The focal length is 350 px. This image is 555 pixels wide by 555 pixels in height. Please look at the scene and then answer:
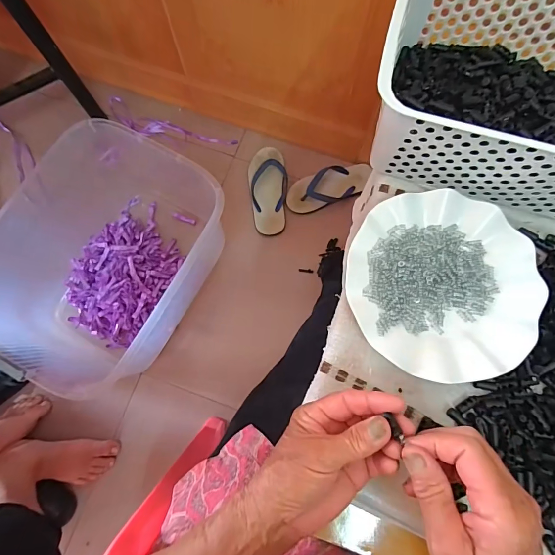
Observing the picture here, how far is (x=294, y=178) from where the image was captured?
35.40 inches

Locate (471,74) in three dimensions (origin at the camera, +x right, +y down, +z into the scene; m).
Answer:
(0.202, -0.212, 0.366)

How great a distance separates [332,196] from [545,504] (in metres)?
0.70

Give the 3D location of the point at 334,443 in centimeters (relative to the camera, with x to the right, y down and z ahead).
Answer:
(4.3, 12.6, 26.6)

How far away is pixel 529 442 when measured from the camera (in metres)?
0.32

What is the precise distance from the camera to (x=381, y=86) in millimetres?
281

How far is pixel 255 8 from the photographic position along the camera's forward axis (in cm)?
62.2

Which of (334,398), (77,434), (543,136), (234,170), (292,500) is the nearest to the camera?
(292,500)

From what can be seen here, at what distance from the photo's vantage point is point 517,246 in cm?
34.7

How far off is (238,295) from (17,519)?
1.809ft

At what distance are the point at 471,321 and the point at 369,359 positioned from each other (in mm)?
107

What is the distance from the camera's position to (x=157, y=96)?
3.122 ft

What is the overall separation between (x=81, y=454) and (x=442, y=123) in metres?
0.87

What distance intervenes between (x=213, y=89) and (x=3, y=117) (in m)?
0.60

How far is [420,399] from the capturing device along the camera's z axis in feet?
1.10

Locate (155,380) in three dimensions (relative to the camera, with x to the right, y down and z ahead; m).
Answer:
(-0.287, 0.241, 0.821)

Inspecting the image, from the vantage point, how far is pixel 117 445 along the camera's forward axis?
2.536 ft

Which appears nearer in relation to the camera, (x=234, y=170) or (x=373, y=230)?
(x=373, y=230)

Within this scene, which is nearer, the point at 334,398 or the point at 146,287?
the point at 334,398

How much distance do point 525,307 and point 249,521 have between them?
0.31 meters

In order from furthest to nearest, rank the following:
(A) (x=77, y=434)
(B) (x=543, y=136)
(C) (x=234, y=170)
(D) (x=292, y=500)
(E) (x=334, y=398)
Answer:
(C) (x=234, y=170), (A) (x=77, y=434), (B) (x=543, y=136), (E) (x=334, y=398), (D) (x=292, y=500)

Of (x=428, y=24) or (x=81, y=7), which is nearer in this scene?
(x=428, y=24)

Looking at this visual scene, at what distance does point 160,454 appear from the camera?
0.80 m
